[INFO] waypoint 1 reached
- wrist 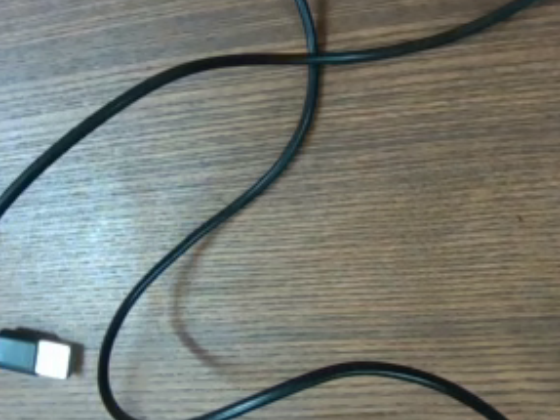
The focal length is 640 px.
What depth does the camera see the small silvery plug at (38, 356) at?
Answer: The small silvery plug at (38, 356) is at a depth of 24 centimeters.
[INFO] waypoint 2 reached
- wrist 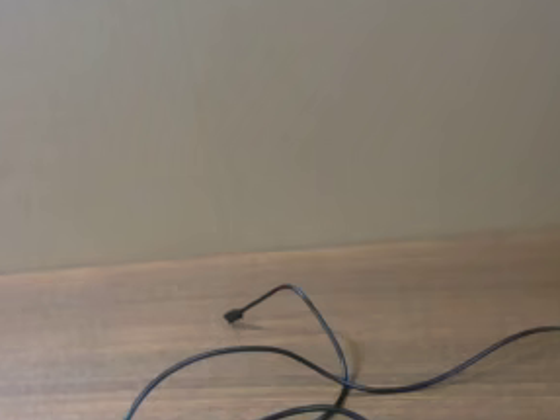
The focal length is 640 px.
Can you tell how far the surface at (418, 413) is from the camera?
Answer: The distance from the camera to the surface at (418, 413) is 38 centimeters.
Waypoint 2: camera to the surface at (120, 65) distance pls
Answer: The surface at (120, 65) sits 62 centimeters from the camera.
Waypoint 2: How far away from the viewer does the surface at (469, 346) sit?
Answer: Along the camera's viewing axis, the surface at (469, 346) is 44 centimeters out.
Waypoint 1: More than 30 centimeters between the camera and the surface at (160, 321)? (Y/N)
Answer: N
